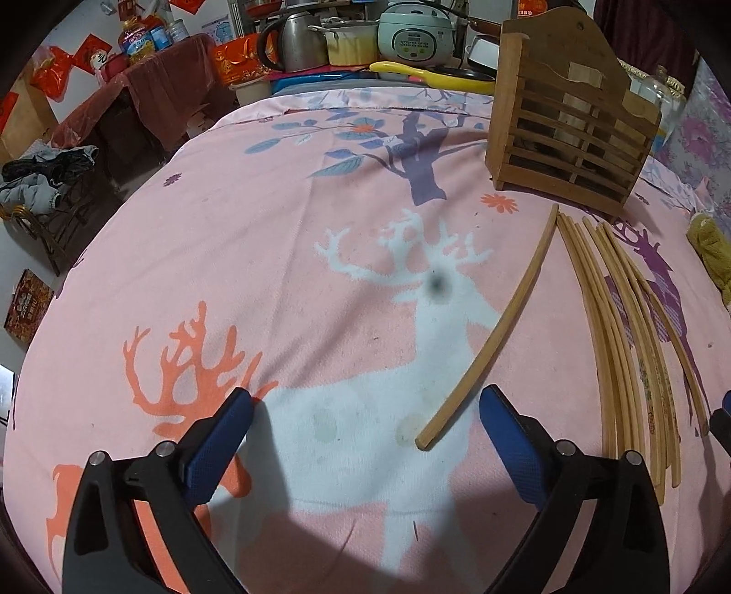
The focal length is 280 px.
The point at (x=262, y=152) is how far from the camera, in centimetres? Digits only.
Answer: 24.2
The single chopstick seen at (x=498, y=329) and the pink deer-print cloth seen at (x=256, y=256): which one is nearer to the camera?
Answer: single chopstick
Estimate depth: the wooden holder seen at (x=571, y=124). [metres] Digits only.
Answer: 0.135
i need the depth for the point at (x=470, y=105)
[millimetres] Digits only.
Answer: 322
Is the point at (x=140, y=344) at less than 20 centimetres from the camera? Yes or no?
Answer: yes
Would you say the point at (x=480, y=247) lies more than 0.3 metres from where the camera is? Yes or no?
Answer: no
